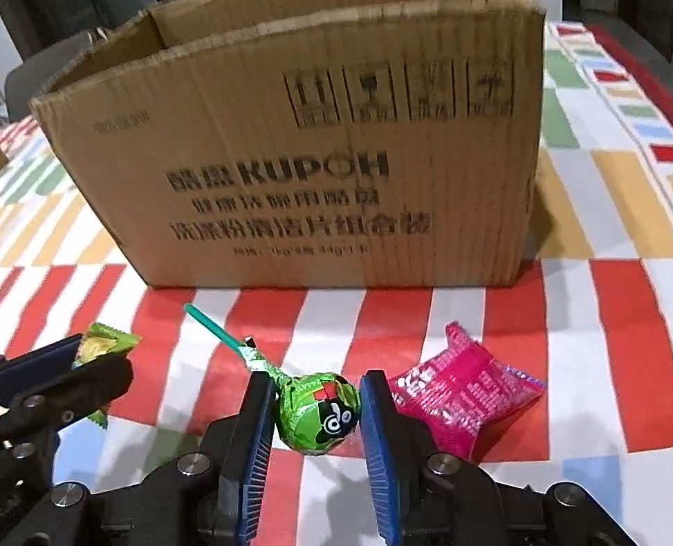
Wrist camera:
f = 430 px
**Question:** Estimate the camera's range to the green lollipop near 319,413. Give it in metres. No need to be exact. Reply in plain English.
**Answer:** Maybe 0.11 m.

**Question:** Let me know the depth of pixel 272,540. Give it in metres. No need to be exact. Reply in plain English.
**Answer:** 0.16 m.

**Question:** Pixel 63,3 or the pink packet near 463,398: which one is farther away from the camera? Reply in plain English.
**Answer:** I think pixel 63,3.

**Question:** Tell me the distance from the viewpoint to pixel 68,456. Give it in metres. No need to be exact. Reply in plain English.
**Answer:** 0.20 m from the camera.

**Question:** Pixel 202,466: less than 0.16 m from camera?
**Answer:** Yes

**Question:** Seen from the camera, which is farther off, pixel 409,92 or pixel 394,538? Reply in plain English.
**Answer:** Pixel 409,92 is deeper.

**Question:** What's the z-distance of pixel 564,362 from the camera in metres? No need to be exact. Reply in plain English.
**Answer:** Somewhere near 0.19 m.

